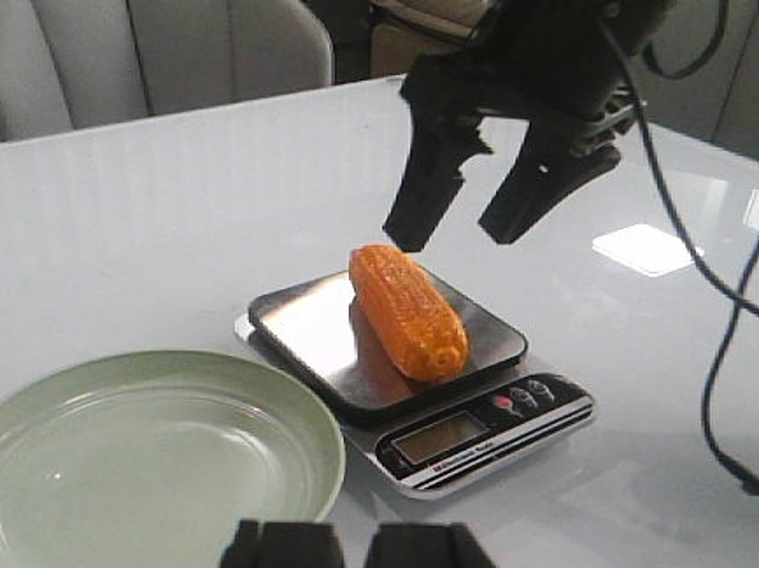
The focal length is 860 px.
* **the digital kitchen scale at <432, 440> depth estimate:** 47.1 cm.
